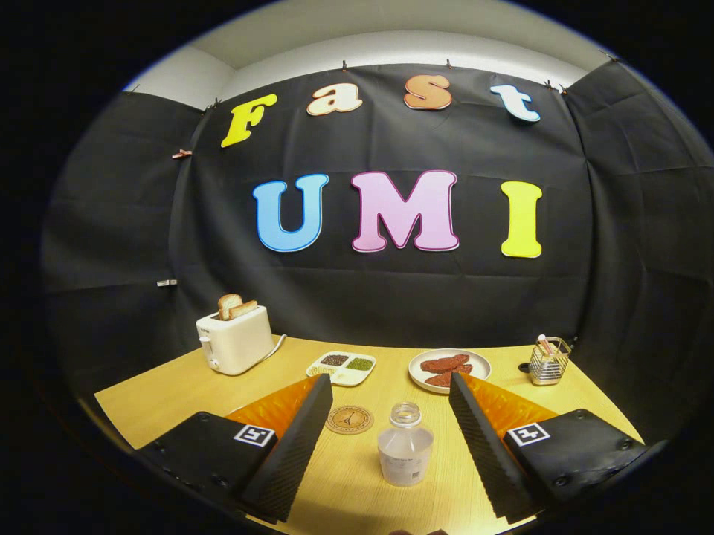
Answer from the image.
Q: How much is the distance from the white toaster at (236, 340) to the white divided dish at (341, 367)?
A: ~28.0 cm
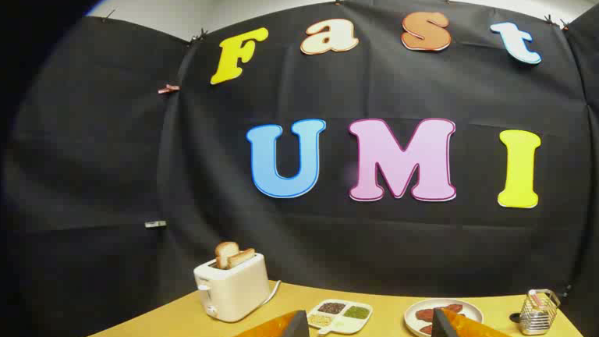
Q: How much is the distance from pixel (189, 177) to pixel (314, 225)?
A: ~68.4 cm
